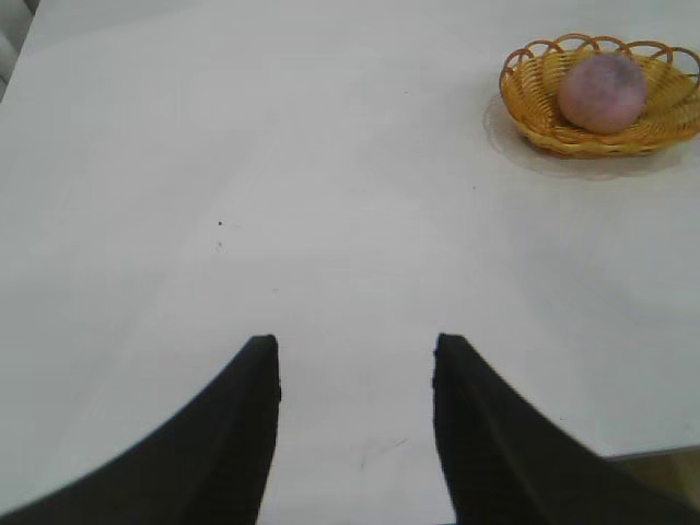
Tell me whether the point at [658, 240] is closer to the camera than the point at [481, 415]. no
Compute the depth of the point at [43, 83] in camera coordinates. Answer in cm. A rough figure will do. 50 cm
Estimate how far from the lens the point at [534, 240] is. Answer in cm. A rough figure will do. 40 cm
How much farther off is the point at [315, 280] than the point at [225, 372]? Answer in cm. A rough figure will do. 28 cm
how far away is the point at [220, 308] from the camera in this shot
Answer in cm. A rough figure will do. 37 cm
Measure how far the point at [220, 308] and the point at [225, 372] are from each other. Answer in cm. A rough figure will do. 28 cm
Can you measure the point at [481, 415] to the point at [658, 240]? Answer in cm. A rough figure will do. 37 cm
